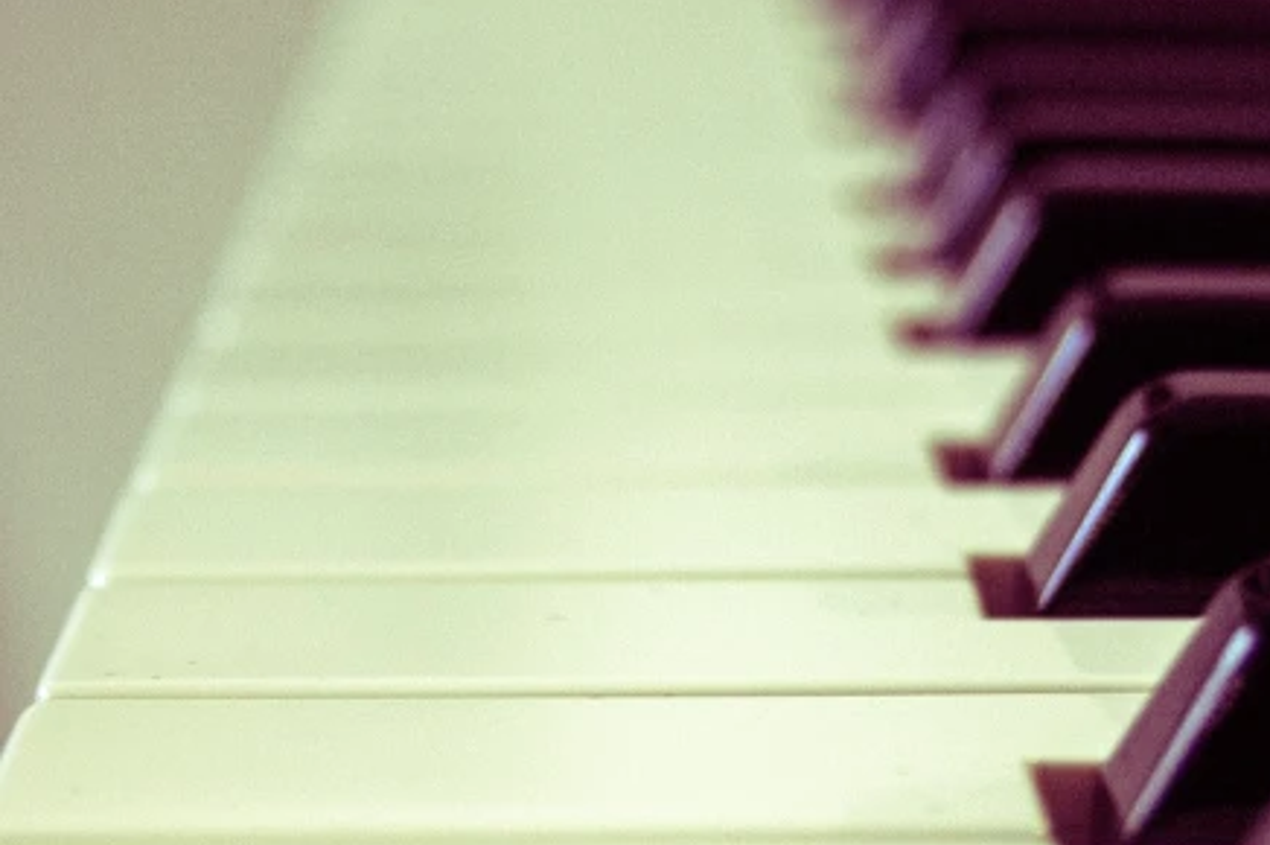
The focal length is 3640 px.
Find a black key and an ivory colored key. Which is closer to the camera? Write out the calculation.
Black key: pixel (1189, 77), depth ≈ 28.1 cm
Ivory colored key: pixel (586, 639), depth ≈ 20.7 cm
Depths: 20.7 < 28.1
Answer: ivory colored key
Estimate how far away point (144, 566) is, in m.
0.214
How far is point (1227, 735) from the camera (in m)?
0.190
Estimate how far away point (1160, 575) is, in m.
0.211
